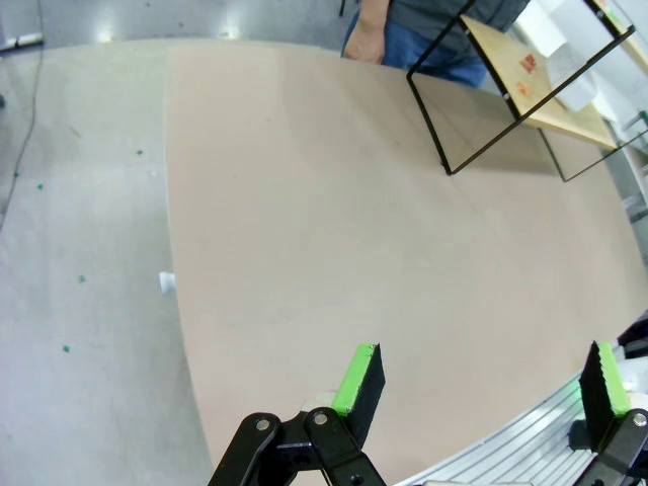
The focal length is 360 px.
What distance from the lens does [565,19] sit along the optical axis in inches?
47.73

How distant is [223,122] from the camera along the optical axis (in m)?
0.448

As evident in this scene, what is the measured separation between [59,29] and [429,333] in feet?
6.090

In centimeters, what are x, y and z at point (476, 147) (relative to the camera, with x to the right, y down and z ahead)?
(28.5, -22.6, 65.8)

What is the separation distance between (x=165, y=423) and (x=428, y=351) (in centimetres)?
81.6

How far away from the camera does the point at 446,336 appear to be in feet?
1.607

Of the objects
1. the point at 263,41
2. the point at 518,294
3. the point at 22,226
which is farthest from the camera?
the point at 263,41

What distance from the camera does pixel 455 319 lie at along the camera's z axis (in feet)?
1.667

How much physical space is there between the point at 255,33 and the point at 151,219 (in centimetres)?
109.8

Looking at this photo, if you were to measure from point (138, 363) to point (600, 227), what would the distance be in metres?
1.341

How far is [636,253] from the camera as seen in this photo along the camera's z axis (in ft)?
2.857

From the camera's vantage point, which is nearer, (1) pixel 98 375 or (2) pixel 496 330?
(2) pixel 496 330

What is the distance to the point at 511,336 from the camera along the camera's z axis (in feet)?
1.767

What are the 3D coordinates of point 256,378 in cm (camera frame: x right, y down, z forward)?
(-7.8, 12.1, 36.3)

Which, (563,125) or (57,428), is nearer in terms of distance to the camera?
(563,125)

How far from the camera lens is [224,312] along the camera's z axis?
37.0 cm

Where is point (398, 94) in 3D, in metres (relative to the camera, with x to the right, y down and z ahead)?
(0.123, -0.308, 0.618)

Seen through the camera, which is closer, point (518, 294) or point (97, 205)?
point (518, 294)

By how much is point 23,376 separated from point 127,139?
0.863 meters

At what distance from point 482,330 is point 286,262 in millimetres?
316

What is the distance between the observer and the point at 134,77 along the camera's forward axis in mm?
1205

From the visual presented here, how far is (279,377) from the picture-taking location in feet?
1.246

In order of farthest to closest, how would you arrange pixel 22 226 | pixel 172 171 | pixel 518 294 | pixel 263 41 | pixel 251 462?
pixel 263 41
pixel 22 226
pixel 518 294
pixel 172 171
pixel 251 462
